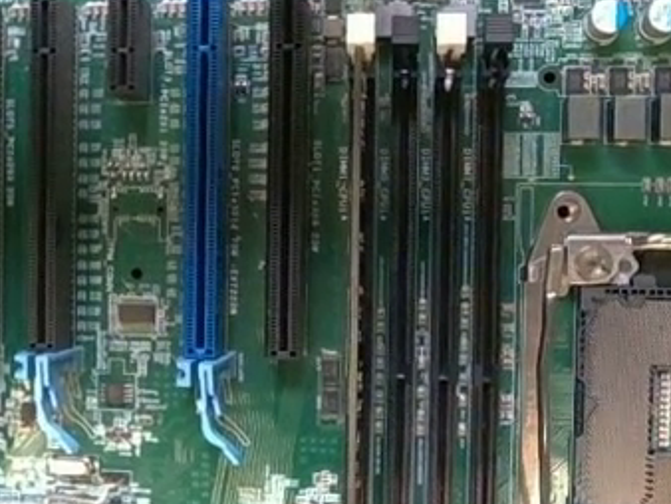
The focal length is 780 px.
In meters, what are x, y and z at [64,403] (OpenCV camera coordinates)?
(-0.071, 0.040, 0.202)

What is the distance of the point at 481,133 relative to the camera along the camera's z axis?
0.191 metres

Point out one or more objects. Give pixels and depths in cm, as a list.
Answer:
- ram (362,292): 19.4 cm

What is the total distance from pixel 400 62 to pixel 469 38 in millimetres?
20

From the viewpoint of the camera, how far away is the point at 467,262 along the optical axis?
0.632 feet

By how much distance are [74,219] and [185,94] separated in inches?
1.72

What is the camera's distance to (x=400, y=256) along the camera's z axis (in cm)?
19.3

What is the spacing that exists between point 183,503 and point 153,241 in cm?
6.8

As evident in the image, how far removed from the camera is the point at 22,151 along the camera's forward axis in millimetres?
203

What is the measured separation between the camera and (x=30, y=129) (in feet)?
0.638

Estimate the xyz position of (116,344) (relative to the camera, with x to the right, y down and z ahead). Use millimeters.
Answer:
(-57, 24, 201)

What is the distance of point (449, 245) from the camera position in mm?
192

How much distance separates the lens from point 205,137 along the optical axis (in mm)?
190

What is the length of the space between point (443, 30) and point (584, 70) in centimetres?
4.0

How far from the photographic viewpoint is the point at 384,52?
7.63 inches
